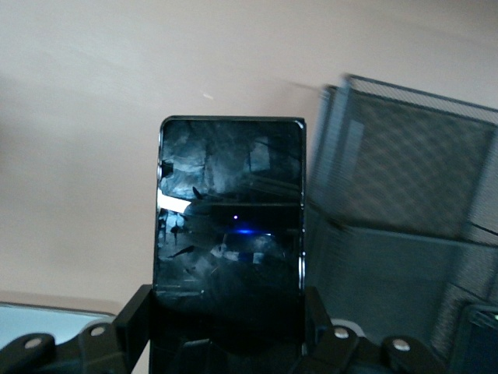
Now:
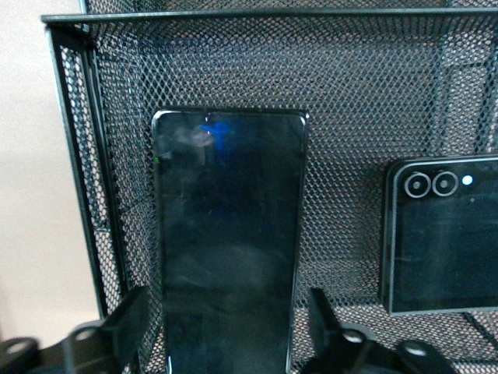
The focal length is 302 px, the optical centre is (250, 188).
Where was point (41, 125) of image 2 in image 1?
hidden
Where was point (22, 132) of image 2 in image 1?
hidden
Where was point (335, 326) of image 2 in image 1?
on the gripper
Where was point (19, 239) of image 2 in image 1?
hidden
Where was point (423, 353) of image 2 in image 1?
on the gripper
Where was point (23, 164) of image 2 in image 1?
hidden
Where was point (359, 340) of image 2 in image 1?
on the gripper
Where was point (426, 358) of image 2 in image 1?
on the gripper
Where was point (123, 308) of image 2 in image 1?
on the gripper
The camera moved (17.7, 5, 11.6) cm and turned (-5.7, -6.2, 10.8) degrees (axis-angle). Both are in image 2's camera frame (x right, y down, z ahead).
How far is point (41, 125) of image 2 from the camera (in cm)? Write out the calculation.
In image 1: hidden, so can't triangulate
Depth by eye ≈ 26.7 cm
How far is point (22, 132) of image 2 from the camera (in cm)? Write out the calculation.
In image 1: hidden, so can't triangulate
Depth by eye ≈ 26.8 cm
